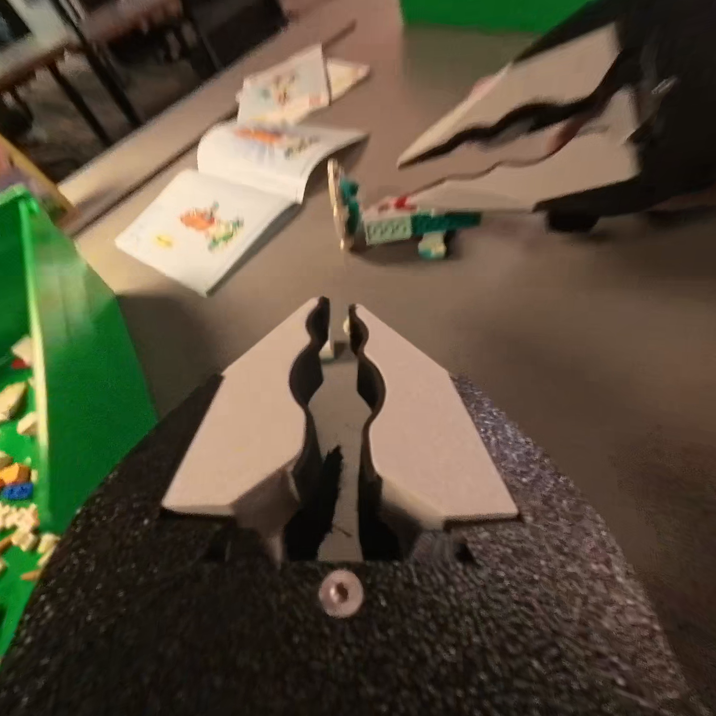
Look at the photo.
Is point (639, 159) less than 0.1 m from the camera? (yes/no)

No

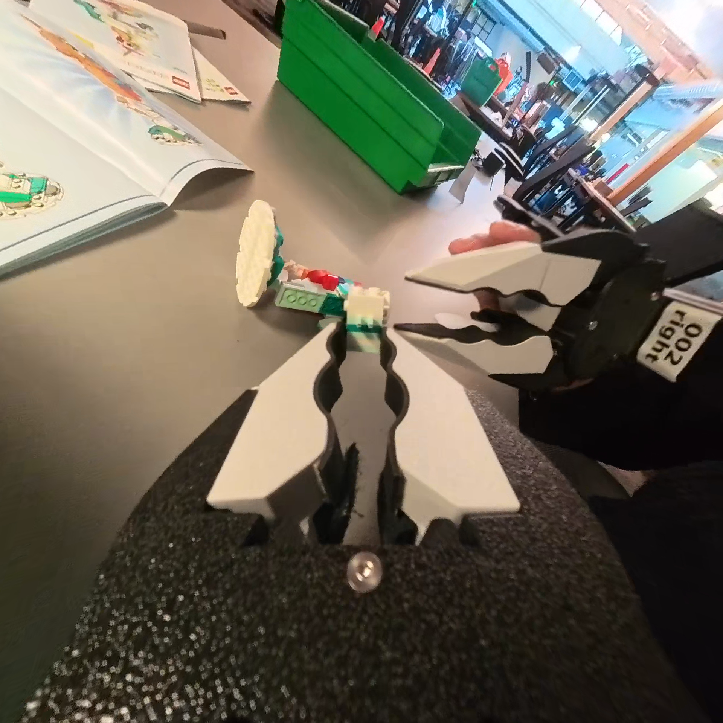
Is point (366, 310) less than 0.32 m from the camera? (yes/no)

Yes

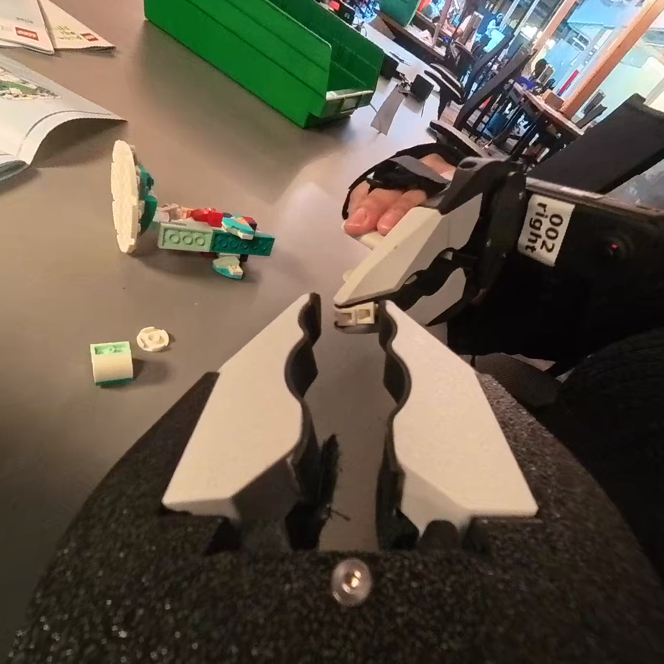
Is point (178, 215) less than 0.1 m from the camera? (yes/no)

No

